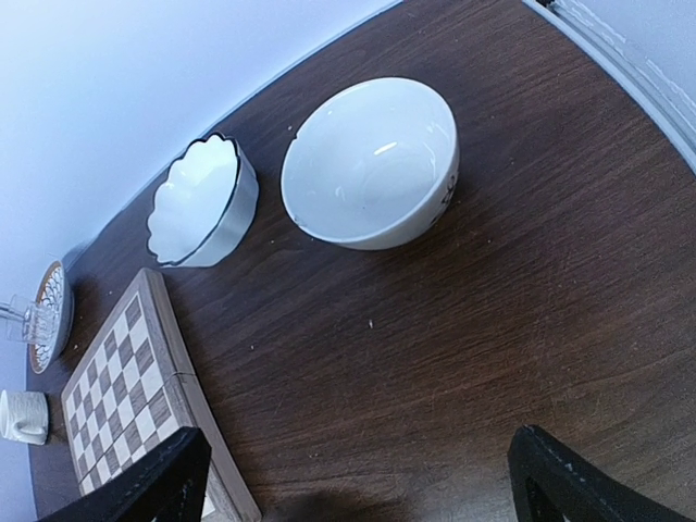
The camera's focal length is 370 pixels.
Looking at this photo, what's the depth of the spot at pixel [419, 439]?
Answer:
0.206 m.
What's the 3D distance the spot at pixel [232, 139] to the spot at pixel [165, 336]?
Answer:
0.195 m.
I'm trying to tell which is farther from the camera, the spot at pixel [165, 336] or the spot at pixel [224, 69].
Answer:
The spot at pixel [224, 69].
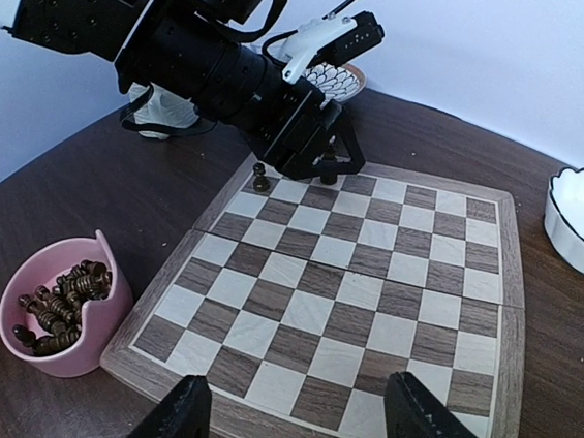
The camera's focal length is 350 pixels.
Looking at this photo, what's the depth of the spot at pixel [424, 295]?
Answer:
0.243 m.
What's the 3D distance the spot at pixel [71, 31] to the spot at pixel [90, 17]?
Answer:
0.014 m.
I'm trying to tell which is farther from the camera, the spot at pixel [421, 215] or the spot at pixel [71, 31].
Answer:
The spot at pixel [421, 215].
